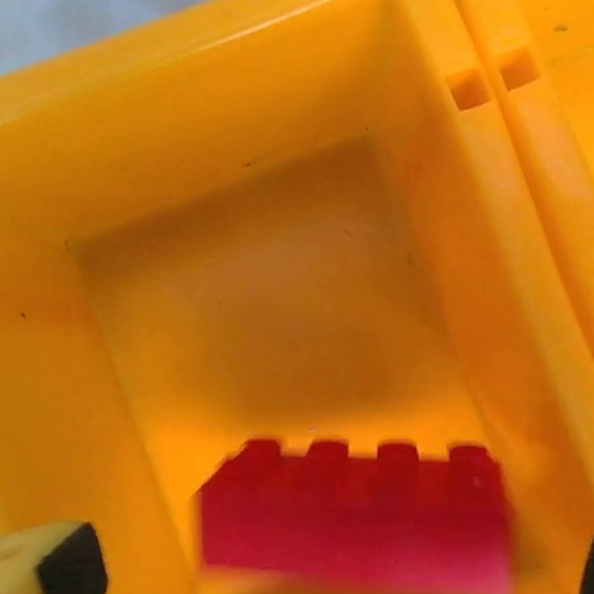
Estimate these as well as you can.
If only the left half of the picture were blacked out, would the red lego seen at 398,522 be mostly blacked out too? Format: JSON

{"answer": "no"}

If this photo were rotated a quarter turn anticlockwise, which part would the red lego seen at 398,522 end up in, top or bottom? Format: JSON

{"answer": "top"}

